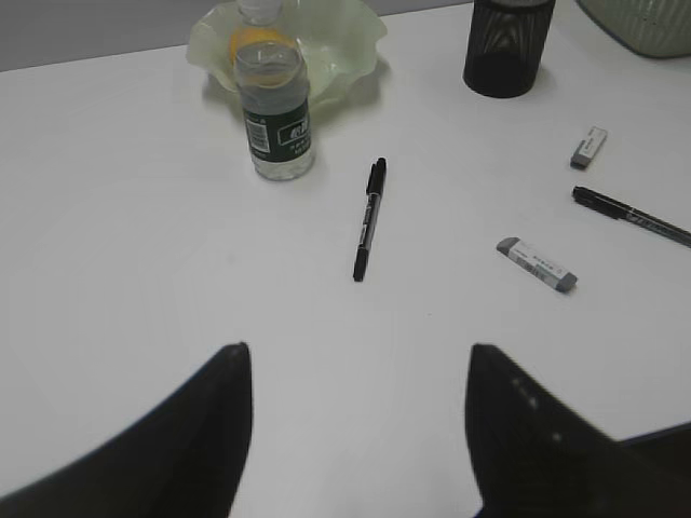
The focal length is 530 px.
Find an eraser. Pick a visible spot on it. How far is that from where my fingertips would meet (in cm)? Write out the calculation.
Where the fingertips would meet: pixel (357, 396), depth ~ 12.0 cm
Eraser: pixel (537, 264), depth ~ 41.6 cm
Ahead = object depth - fingertip depth = 41.6 - 12.0 = 29.6 cm
Right of the fingertips ~ 14.7 cm
Down from the fingertips ~ -1.6 cm
Total distance = sqrt(ahead**2 + right**2 + down**2) = sqrt(29.6**2 + 14.7**2 + (-1.6)**2) = 33.1 cm
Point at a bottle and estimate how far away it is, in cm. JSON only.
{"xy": [275, 108], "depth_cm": 44.0}
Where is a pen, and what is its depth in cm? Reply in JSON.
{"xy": [368, 218], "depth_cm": 45.5}
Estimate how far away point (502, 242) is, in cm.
43.9
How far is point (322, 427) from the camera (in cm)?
34.9
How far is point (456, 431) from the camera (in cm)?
34.5
